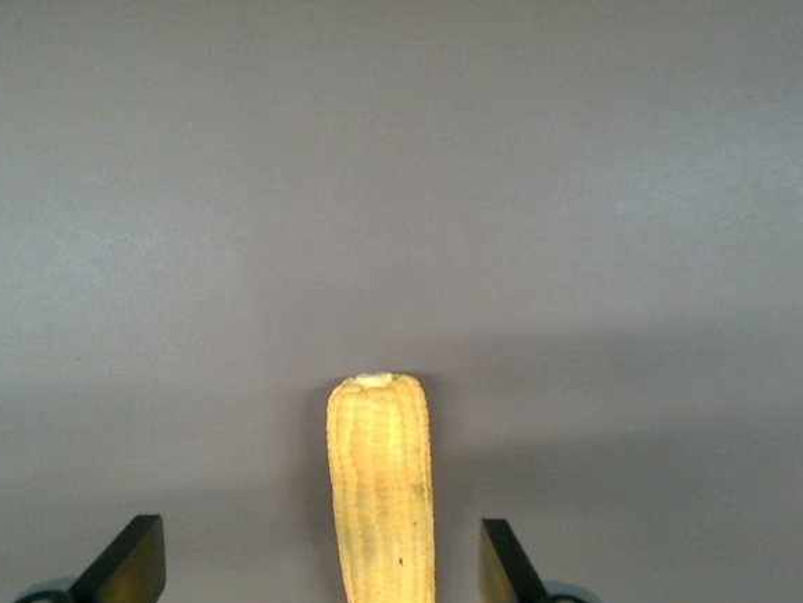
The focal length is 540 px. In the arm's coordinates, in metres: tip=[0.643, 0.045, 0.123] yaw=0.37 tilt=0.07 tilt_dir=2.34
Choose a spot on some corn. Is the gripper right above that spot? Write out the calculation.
Corn: pixel (378, 417)
Spot straight below the gripper: (341, 457)
Error right in the picture ≈ 0.017 m
Error up in the picture ≈ 0.019 m
Picture right, in the arm's axes = (cos(yaw), sin(yaw)) = (cos(0.37), sin(0.37)) = (0.932, 0.362)
Picture up, in the arm's axes = (-sin(yaw), cos(yaw)) = (-0.362, 0.932)
Move = error right * picture right + error up * picture up = 0.017 * (0.932, 0.362) + 0.019 * (-0.362, 0.932) = (0.009, 0.024) m
New position = tip + move = (0.643, 0.045) + (0.009, 0.024) = (0.652, 0.069) m
Distance to move = sqrt(0.009^2 + 0.024^2) = 0.026 m
Lined up (within 0.02 m)? 0.026 >= 0.02, so no
